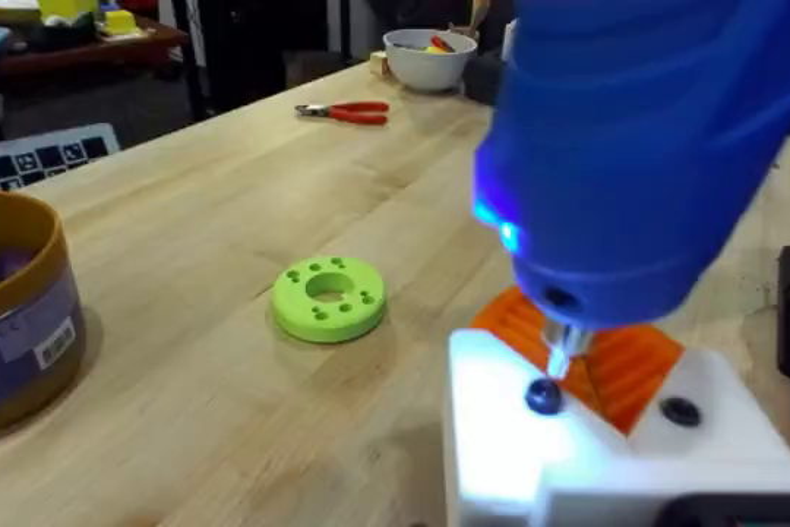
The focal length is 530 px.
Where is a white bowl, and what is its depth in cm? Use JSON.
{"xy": [429, 59], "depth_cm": 81.2}
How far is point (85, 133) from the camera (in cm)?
140.4
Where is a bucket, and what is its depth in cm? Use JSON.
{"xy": [3, 316], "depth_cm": 28.3}
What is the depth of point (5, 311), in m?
0.282
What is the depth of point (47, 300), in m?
0.307
